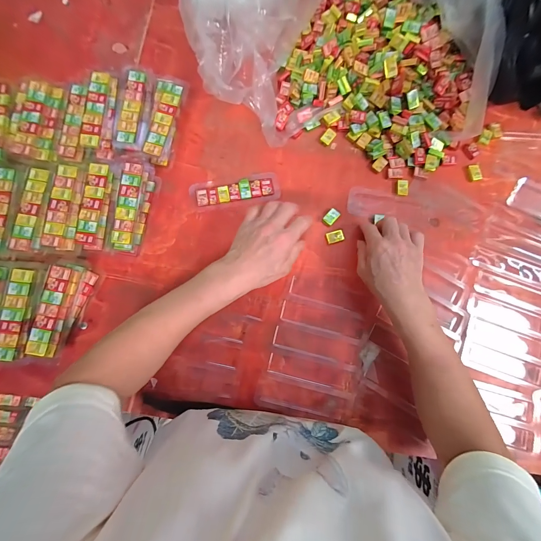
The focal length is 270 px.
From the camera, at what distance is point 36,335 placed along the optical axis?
35.9cm

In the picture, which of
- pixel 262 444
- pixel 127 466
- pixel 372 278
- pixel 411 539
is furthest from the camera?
pixel 372 278

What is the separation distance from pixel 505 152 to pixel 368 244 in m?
0.320

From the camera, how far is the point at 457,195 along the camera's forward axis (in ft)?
1.468

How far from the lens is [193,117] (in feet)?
1.476

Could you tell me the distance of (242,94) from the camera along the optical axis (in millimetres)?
436

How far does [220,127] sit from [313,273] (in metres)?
0.288

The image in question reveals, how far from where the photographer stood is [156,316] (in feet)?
0.990

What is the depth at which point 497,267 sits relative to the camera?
43.0cm

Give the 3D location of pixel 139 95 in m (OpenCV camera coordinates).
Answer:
(-0.202, -0.269, 0.417)

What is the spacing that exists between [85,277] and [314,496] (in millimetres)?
392

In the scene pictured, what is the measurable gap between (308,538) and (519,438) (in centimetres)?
41.3

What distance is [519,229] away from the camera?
0.441m

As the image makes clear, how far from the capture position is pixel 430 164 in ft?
1.447

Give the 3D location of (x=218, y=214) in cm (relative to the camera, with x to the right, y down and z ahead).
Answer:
(-8.1, -8.8, 42.6)

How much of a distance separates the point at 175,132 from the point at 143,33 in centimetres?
20.3

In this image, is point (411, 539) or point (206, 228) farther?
point (206, 228)

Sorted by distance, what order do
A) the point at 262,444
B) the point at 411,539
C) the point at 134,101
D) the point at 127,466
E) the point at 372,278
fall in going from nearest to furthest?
the point at 411,539
the point at 127,466
the point at 262,444
the point at 372,278
the point at 134,101

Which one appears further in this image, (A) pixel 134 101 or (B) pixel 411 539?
(A) pixel 134 101

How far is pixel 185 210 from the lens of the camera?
42.6cm

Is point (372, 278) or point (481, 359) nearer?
point (372, 278)

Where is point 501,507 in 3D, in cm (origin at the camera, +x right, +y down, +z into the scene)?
(19.7, 20.2, 23.2)

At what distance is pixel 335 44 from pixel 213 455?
22.93 inches
